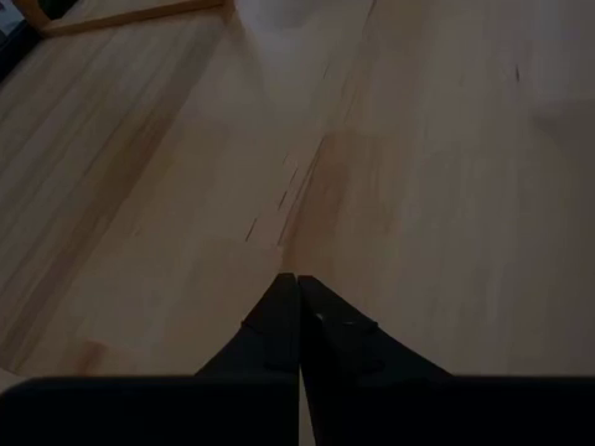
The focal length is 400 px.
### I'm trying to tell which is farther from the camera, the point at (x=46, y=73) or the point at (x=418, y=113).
It's the point at (x=46, y=73).

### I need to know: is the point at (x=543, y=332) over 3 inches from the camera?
yes

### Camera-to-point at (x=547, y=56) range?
I'd say 8.1 inches.

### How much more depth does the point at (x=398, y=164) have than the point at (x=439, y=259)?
The point at (x=398, y=164) sits 1.3 inches further back.

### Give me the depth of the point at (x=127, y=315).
Roughly 7.4 inches.

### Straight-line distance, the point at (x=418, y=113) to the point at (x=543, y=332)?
Looks like 4.6 inches.

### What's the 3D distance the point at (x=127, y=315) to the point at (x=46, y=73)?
Roughly 12.5 inches.

